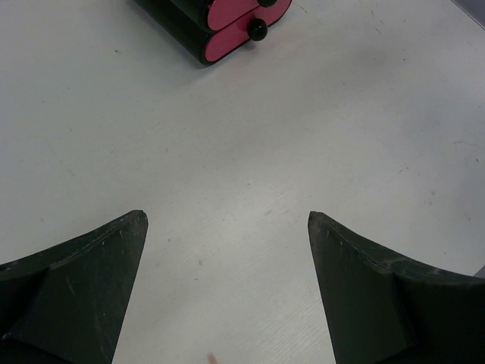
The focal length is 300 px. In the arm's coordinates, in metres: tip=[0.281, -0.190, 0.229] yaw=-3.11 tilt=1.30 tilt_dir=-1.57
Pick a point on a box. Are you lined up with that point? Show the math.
Box: at (220, 27)
Spot straight below the gripper: (211, 272)
Error right in the picture ≈ -0.004 m
Error up in the picture ≈ 0.289 m
Picture right, in the arm's axes = (cos(yaw), sin(yaw)) = (cos(-3.11), sin(-3.11)) = (-1.000, -0.032)
Picture up, in the arm's axes = (-sin(yaw), cos(yaw)) = (0.032, -1.000)
Move = error right * picture right + error up * picture up = -0.004 * (-1.000, -0.032) + 0.289 * (0.032, -1.000) = (0.013, -0.289) m
New position = tip + move = (0.281, -0.190) + (0.013, -0.289) = (0.294, -0.479) m
Length of the move = sqrt(0.013^2 + (-0.289)^2) = 0.289 m
Lined up (within 0.02 m)? 0.289 >= 0.02, so no
